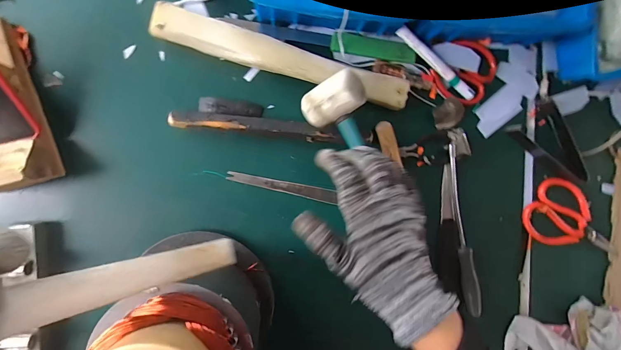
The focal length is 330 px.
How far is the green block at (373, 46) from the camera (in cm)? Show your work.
Edge pixels: (329, 44), (415, 60)
Real span across the view ≈ 12.0 cm
Span in the image = √((415 − 329)² + (60 − 44)²) = 87 px
Depth = focal length × real span ÷ span in the image = 330 × 12.0 ÷ 87 = 45.5 cm
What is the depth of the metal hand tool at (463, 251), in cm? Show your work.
Edge pixels: (450, 142), (475, 317)
Real span across the view ≈ 25.5 cm
Span in the image = √((475 − 450)² + (317 − 142)²) = 177 px
Depth = focal length × real span ÷ span in the image = 330 × 25.5 ÷ 177 = 47.5 cm
